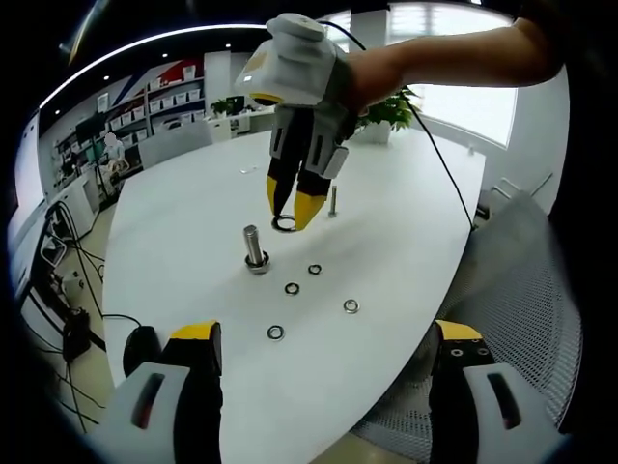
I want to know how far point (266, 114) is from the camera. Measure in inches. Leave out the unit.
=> 119.0
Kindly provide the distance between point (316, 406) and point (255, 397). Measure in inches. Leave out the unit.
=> 2.3
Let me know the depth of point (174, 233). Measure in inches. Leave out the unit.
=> 13.1
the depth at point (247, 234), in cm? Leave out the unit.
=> 23.7
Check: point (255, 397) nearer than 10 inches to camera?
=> yes
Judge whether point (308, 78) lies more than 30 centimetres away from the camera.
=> no
